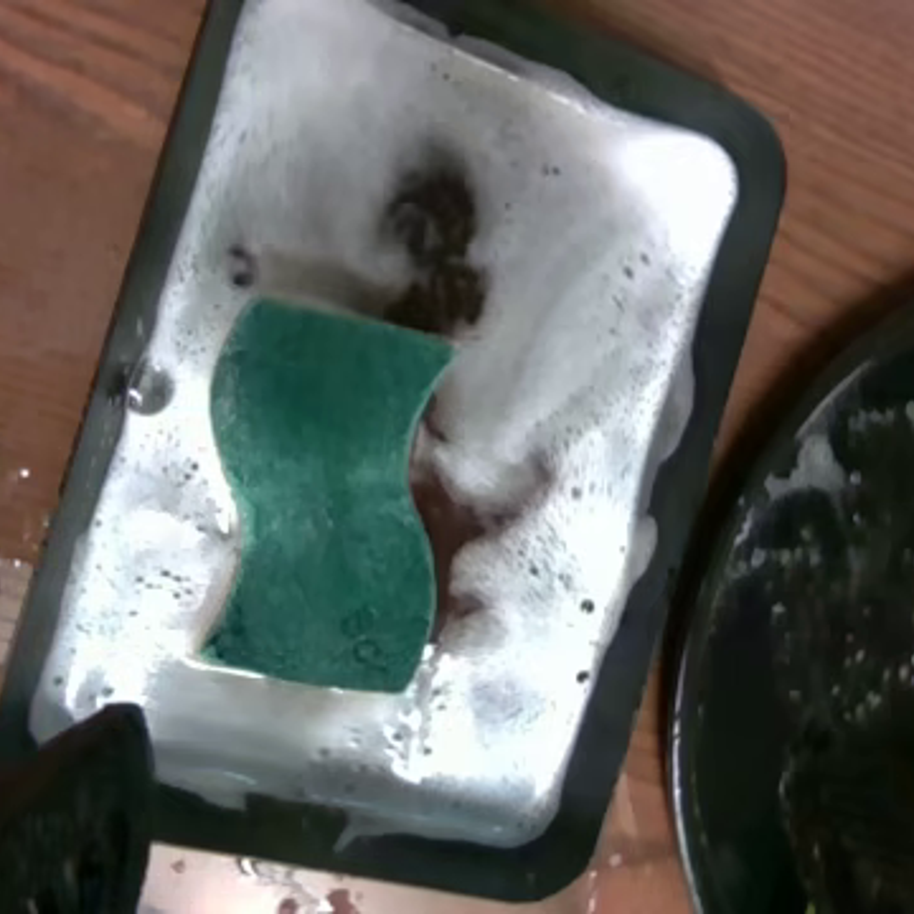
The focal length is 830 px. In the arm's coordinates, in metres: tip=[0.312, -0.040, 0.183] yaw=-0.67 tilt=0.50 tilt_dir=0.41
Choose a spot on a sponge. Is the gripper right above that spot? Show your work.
Sponge: at (318, 496)
Where the gripper would land: (332, 559)
Error right in the image ≈ -0.004 m
Error up in the image ≈ 0.020 m
Image right, in the arm's axes = (cos(yaw), sin(yaw)) = (cos(-0.67), sin(-0.67)) = (0.784, -0.621)
Image up, in the arm's axes = (-sin(yaw), cos(yaw)) = (0.621, 0.784)
Move = error right * image right + error up * image up = -0.004 * (0.784, -0.621) + 0.020 * (0.621, 0.784) = (0.009, 0.018) m
Target = tip + move = (0.312, -0.040) + (0.009, 0.018) = (0.321, -0.022) m
Length of the move = sqrt(0.009^2 + 0.018^2) = 0.02012 m
Lined up (within 0.02 m)? 0.02012 >= 0.02, so no
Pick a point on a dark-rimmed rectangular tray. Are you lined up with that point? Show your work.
Dark-rimmed rectangular tray: at (412, 861)
Where the gripper would land: (332, 559)
Error right in the image ≈ 0.026 m
Error up in the image ≈ -0.098 m
Image right, in the arm's axes = (cos(yaw), sin(yaw)) = (cos(-0.67), sin(-0.67)) = (0.784, -0.621)
Image up, in the arm's axes = (-sin(yaw), cos(yaw)) = (0.621, 0.784)
Move = error right * image right + error up * image up = 0.026 * (0.784, -0.621) + (-0.098) * (0.621, 0.784) = (-0.040, -0.093) m
Target = tip + move = (0.312, -0.040) + (-0.040, -0.093) = (0.272, -0.133) m
Length of the move = sqrt((-0.040)^2 + (-0.093)^2) = 0.101 m
Lined up (within 0.02 m)? 0.101 >= 0.02, so no
